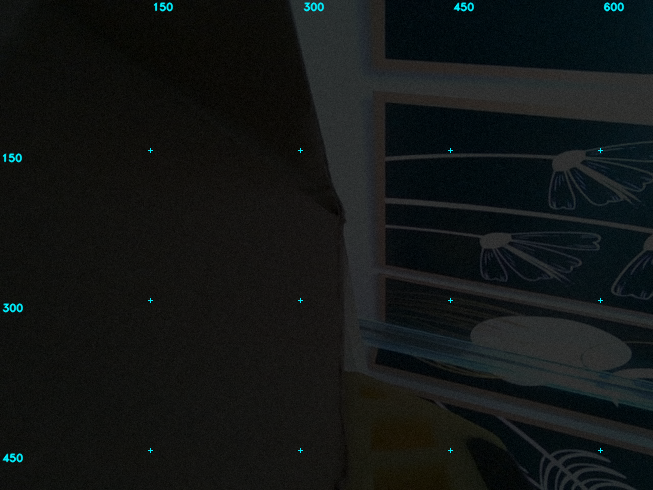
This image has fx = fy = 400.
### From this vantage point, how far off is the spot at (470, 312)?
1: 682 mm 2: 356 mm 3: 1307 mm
1: 682 mm

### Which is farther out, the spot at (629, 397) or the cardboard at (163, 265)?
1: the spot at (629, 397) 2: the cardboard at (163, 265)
1: the spot at (629, 397)

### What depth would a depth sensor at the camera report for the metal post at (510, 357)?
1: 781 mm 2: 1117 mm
1: 781 mm

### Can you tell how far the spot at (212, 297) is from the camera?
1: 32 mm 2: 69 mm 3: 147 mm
2: 69 mm

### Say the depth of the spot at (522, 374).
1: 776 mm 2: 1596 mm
1: 776 mm

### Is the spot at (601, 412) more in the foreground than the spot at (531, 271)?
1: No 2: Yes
1: No

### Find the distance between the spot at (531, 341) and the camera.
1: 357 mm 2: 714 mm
2: 714 mm

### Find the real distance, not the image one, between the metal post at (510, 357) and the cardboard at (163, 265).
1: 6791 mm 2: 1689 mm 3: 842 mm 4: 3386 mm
3: 842 mm

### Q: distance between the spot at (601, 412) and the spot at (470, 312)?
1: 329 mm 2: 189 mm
1: 329 mm

